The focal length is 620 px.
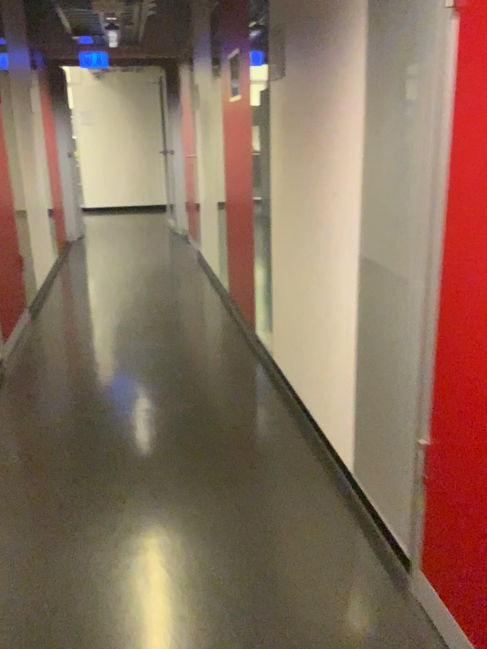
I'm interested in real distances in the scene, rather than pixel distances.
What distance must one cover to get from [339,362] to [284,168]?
1.05 meters

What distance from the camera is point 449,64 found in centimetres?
133

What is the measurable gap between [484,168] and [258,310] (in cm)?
256

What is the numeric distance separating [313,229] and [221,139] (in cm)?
232

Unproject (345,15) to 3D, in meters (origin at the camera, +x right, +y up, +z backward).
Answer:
(0.31, 0.95, -1.91)

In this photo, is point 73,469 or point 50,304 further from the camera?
point 50,304

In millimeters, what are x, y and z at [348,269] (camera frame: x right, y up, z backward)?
(356, 186, -2103)

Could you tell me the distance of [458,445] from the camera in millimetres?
1442

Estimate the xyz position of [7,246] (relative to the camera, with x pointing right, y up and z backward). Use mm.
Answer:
(-1493, 493, -3902)

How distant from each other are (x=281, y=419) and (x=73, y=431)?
94cm

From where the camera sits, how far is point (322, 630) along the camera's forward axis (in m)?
1.64

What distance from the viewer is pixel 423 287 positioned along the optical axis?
61.0 inches

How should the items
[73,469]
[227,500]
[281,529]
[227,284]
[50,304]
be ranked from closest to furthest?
[281,529], [227,500], [73,469], [227,284], [50,304]

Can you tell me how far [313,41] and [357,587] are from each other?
184 cm

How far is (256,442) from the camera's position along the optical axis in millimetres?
2635

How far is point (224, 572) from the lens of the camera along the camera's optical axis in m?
1.86

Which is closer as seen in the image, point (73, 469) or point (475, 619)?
point (475, 619)

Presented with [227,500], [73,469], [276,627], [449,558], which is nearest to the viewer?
[449,558]

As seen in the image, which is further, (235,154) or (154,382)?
(235,154)

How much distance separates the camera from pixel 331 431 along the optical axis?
2.40 metres

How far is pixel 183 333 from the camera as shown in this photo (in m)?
4.13

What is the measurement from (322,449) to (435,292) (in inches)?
48.3

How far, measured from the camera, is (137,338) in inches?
159
